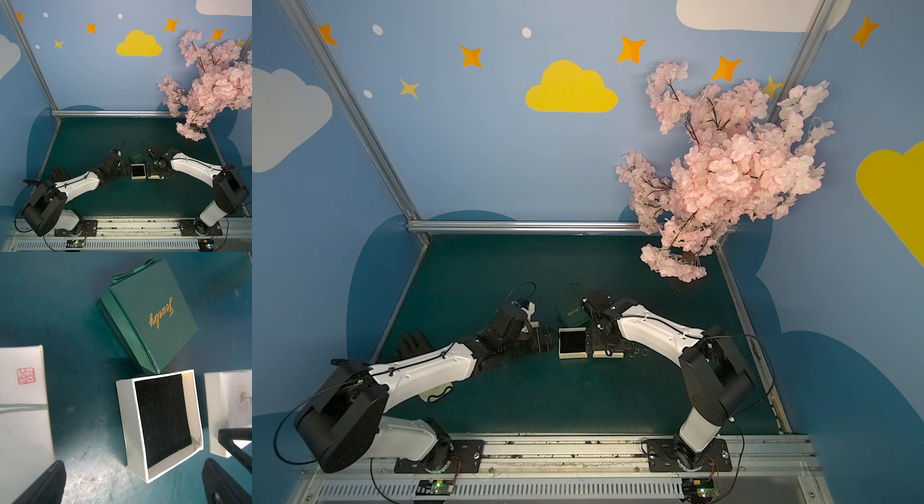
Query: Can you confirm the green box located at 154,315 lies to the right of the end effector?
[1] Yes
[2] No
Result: [1] Yes
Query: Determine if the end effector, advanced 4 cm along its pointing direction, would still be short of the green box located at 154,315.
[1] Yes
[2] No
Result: [1] Yes
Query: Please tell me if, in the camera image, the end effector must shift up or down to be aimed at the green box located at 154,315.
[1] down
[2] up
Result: [2] up
